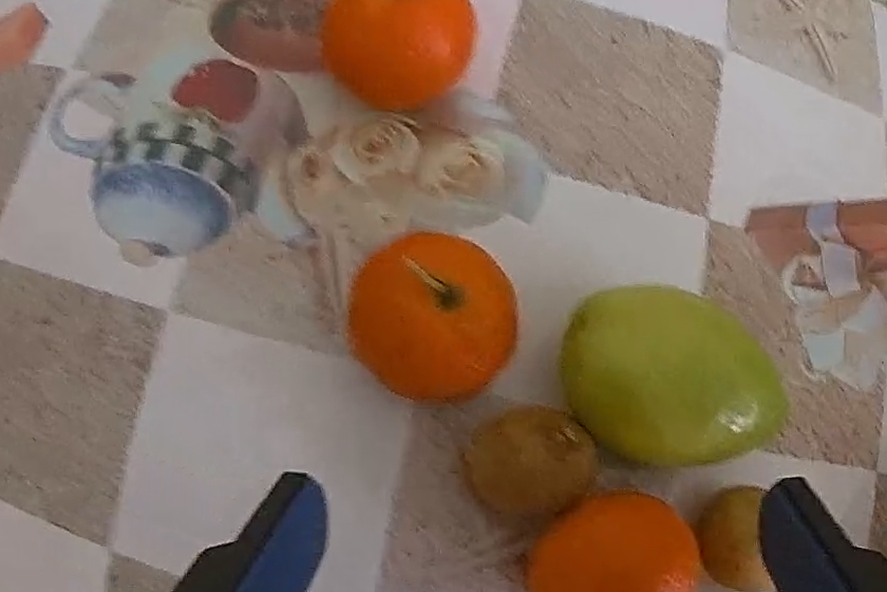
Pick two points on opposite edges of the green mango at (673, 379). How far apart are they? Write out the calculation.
Real size ≈ 3.8 cm
Edge pixels: (673, 288), (673, 465)
Size in pixels = 465 - 288 = 177 px
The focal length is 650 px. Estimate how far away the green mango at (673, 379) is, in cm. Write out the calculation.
Distance from the camera = focal length × real size / size in pixels = 650 × 3.8 / 177 = 14.0 cm
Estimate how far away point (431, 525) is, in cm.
14.4
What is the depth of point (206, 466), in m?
0.14
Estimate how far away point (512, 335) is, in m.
0.14
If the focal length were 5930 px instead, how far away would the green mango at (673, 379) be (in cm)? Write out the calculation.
Distance from the camera = focal length × real size / size in pixels = 5930 × 3.8 / 177 = 127.3 cm
